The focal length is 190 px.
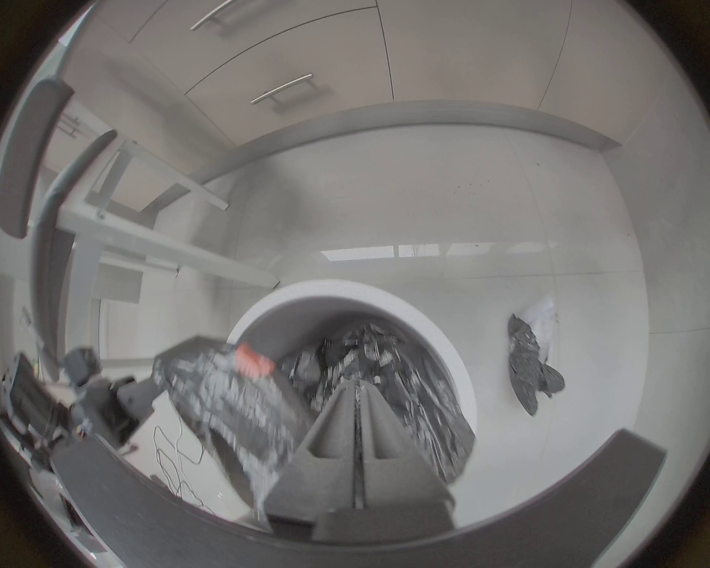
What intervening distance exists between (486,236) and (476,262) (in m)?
0.07

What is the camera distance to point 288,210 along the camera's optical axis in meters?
0.48

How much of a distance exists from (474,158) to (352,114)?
1.127 feet

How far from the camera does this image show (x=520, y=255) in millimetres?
322

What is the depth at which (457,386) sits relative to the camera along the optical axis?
0.366 feet

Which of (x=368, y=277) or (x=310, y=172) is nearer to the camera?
(x=368, y=277)

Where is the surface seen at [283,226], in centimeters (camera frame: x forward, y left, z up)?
(47.0, 18.5, 14.9)

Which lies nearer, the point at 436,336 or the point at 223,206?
the point at 436,336

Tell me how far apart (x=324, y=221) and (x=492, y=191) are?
0.40 m

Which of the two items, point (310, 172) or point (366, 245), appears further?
point (310, 172)

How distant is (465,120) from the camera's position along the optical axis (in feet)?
1.28

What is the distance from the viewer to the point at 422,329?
0.13m

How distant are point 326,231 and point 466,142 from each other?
0.44m

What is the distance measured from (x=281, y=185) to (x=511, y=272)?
0.62 meters

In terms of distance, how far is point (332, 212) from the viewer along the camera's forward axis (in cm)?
44.0

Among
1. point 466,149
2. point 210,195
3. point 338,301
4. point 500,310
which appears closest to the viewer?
point 338,301

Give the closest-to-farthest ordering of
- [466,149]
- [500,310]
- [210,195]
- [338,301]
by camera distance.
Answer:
[338,301], [500,310], [466,149], [210,195]

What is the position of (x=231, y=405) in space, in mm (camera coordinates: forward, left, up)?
(100, 81, -80)

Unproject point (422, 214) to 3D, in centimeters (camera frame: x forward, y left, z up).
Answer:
(38.6, -14.6, 14.9)

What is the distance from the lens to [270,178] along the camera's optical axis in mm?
521

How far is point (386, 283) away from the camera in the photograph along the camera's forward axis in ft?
1.25

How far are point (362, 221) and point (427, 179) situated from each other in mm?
186

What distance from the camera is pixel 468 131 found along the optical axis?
0.39 m
